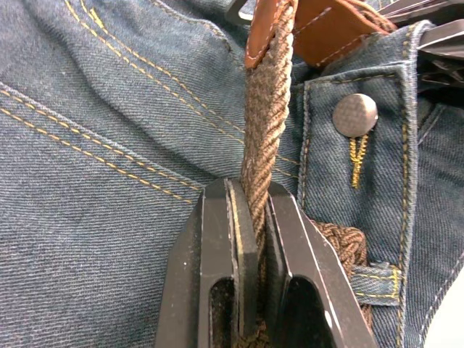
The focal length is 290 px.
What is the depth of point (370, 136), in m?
0.10
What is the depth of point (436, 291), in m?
0.11
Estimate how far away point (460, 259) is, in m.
0.12
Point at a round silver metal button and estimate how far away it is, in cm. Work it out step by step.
Position in the image: (355, 116)
Opposite edges: (339, 131), (371, 99)
Size in the image = sqrt((371 - 339)**2 + (131 - 99)**2) = 45 px
Physical size ~ 1.5 cm
Depth = focal length * physical size / size in the image = 290 * 1.5 / 45 = 9.7 cm
